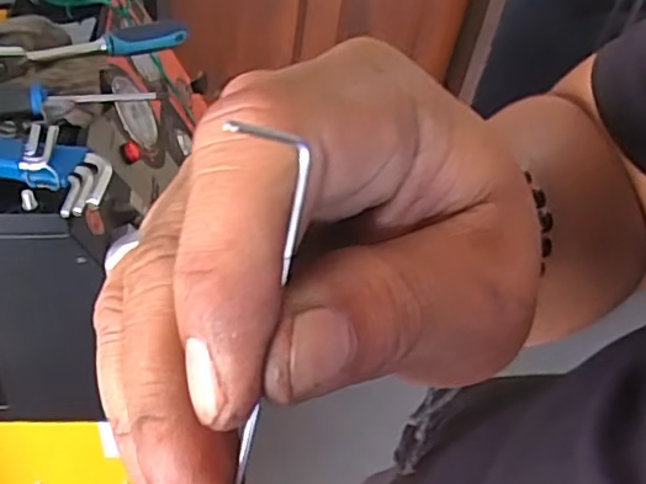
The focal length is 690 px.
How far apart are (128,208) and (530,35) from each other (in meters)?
1.434

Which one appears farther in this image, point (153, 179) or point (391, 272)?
point (153, 179)

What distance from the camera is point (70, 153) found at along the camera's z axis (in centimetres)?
46.8

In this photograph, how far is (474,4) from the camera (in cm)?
188.8

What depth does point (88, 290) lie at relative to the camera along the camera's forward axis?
19.62 inches

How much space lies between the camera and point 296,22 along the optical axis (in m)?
1.850

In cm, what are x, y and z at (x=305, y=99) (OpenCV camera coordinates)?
(-0.4, -2.1, 10.9)

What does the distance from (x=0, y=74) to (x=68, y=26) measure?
0.160m

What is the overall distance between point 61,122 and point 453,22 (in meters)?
1.686

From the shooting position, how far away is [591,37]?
177.1cm

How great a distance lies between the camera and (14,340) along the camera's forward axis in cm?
53.0

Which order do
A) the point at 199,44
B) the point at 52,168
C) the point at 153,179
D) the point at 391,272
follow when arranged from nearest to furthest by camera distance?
1. the point at 391,272
2. the point at 52,168
3. the point at 153,179
4. the point at 199,44

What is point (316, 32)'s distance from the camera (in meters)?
1.893

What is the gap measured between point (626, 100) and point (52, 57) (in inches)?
16.56

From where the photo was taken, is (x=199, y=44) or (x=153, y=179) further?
(x=199, y=44)

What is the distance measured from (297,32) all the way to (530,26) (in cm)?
54.4

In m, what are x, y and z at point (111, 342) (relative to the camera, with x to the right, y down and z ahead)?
(-0.041, 0.019, 0.127)

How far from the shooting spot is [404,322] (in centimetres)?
12.3

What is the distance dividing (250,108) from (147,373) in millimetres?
45

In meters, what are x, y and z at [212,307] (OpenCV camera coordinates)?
(-0.017, 0.010, 0.101)

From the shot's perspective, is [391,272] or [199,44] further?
[199,44]

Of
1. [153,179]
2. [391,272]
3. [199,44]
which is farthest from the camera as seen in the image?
[199,44]

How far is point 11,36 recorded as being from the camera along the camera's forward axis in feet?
1.820
